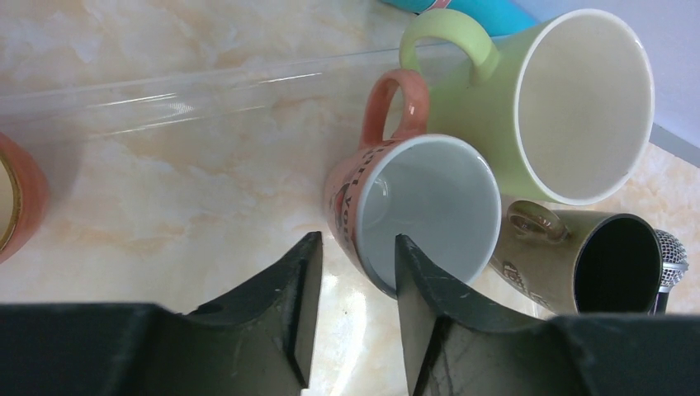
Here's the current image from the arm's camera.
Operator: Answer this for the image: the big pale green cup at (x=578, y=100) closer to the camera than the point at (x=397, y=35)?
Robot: yes
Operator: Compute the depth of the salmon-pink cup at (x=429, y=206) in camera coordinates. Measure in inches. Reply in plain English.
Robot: Seen from the camera, the salmon-pink cup at (x=429, y=206) lies at a depth of 7.0 inches.
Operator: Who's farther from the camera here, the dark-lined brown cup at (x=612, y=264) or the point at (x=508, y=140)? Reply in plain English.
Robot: Comparing the dark-lined brown cup at (x=612, y=264) with the point at (x=508, y=140), the object at greater depth is the dark-lined brown cup at (x=612, y=264).
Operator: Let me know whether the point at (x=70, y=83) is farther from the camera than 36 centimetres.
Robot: no
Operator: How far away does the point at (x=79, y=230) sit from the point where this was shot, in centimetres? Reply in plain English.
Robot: The range from the camera to the point at (x=79, y=230) is 17.6 centimetres.
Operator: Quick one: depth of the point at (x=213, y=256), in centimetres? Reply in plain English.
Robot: In this image, the depth of the point at (x=213, y=256) is roughly 19.9 centimetres.
